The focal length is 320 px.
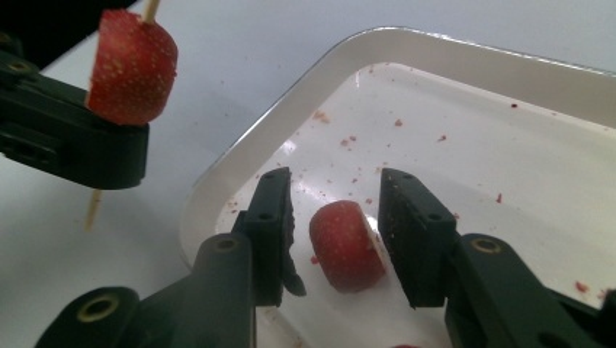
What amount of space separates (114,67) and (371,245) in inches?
3.23

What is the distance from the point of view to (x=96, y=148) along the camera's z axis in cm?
9.1

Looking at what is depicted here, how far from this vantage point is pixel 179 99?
0.228m

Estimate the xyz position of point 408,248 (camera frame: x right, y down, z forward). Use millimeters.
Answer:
(25, 18, 77)

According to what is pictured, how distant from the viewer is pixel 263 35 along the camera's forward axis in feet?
0.769

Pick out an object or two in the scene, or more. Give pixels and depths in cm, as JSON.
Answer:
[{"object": "tray", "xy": [406, 44], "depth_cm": 16.0}]

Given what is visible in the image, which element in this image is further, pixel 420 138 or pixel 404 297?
pixel 420 138

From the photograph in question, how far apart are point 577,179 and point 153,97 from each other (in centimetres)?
14.0

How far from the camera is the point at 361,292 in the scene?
11.3 cm

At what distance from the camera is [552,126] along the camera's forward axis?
12.2cm

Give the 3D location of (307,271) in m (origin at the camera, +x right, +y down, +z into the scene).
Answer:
(0.000, 0.039, 0.124)

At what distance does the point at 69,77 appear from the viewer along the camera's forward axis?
0.321m

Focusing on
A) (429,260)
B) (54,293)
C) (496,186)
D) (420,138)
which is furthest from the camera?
(54,293)

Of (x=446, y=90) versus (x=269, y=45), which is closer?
(x=446, y=90)

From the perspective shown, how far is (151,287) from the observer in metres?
0.148

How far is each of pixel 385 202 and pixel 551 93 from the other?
88 millimetres

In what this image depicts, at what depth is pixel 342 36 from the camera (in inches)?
7.94

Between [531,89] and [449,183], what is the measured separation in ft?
0.171
